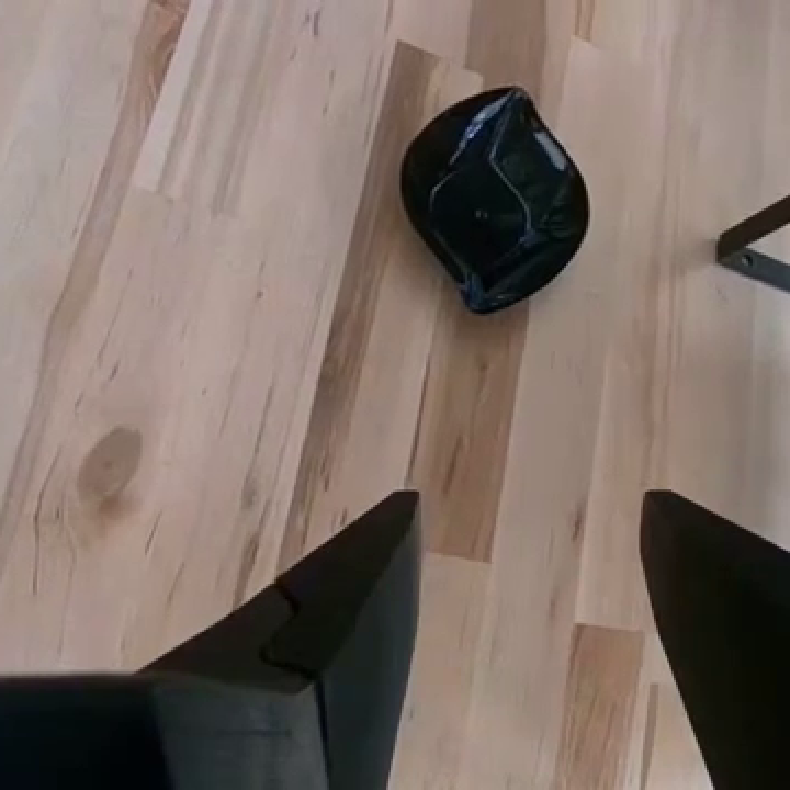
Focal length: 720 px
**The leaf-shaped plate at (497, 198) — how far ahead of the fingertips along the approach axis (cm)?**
Roughly 22.3 cm ahead of the tips.

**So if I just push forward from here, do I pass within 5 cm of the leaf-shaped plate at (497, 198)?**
yes

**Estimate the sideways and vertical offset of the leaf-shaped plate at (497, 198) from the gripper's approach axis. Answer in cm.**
It's 0.1 cm left and 2.7 cm up.

